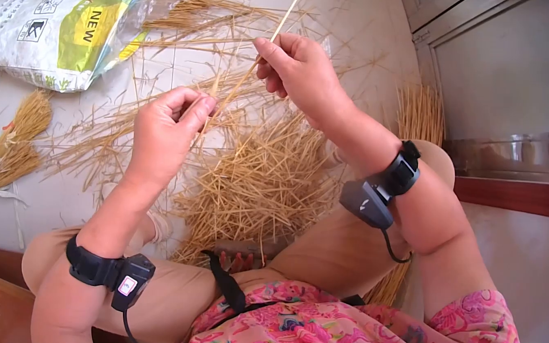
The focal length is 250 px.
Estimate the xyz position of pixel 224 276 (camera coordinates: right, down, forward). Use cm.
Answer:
(-8.7, 19.7, 43.4)

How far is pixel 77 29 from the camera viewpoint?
48.2 cm

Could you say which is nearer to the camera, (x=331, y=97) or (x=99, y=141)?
(x=331, y=97)

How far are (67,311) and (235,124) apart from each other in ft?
1.970

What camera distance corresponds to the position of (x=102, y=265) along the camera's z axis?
0.200 meters

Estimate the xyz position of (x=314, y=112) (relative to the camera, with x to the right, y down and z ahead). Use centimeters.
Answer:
(4.1, -5.7, 24.0)

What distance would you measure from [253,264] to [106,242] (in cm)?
40.2

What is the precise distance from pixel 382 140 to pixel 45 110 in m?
0.845

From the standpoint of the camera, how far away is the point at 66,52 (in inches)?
18.98

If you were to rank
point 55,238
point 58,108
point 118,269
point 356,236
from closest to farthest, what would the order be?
point 118,269
point 55,238
point 356,236
point 58,108

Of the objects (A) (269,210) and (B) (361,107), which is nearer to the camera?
(A) (269,210)

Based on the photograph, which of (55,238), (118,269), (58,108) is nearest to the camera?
(118,269)

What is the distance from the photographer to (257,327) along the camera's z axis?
25.7 cm

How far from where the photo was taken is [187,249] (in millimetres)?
613

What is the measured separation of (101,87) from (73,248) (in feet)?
2.028

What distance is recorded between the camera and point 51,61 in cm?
46.5

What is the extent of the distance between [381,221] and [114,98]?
742mm

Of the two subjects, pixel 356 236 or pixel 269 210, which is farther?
pixel 269 210

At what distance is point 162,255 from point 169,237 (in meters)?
0.061

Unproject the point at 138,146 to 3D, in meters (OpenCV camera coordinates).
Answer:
(-0.131, -0.025, 0.219)

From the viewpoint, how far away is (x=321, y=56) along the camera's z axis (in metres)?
0.236

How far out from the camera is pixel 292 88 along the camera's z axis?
9.31 inches

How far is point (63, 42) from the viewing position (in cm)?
47.0
